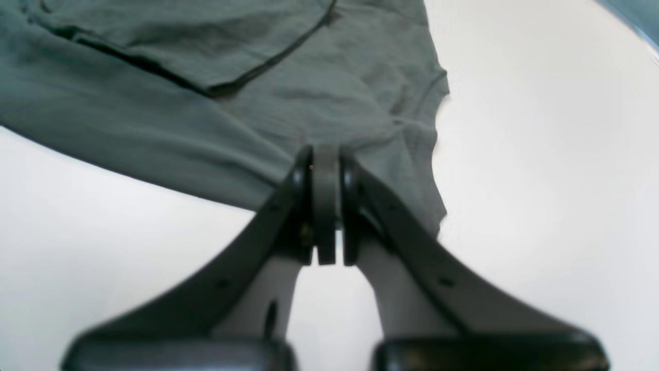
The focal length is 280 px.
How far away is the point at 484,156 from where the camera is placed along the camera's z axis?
10.82 inches

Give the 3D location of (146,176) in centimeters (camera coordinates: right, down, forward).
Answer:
(-12.7, -0.7, 19.4)

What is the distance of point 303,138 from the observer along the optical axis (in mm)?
238

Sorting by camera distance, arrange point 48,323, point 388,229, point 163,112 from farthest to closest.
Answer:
point 163,112, point 48,323, point 388,229

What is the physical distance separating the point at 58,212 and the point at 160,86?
111 millimetres

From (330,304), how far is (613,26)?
60.8 centimetres

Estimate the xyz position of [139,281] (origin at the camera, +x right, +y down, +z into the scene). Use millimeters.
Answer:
(-116, 58, 170)

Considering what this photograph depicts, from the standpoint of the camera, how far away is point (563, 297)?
0.246 metres

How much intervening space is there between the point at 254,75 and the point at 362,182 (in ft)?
0.669

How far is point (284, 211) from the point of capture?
80 millimetres

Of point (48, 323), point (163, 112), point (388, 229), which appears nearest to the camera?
point (388, 229)

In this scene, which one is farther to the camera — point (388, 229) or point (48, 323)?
point (48, 323)

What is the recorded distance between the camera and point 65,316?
0.155 m

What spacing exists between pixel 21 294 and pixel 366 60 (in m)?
0.310

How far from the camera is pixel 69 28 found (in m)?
0.215

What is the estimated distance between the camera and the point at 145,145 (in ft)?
0.655

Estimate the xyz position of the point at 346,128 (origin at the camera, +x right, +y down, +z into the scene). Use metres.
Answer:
(0.014, -0.052, 0.252)

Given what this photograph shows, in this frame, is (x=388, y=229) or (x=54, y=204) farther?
(x=54, y=204)

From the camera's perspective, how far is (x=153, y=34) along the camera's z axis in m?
0.229

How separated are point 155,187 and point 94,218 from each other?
0.038m

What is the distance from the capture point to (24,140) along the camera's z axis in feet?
0.593

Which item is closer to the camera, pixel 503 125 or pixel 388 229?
pixel 388 229

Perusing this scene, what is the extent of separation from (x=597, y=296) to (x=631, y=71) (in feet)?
1.177
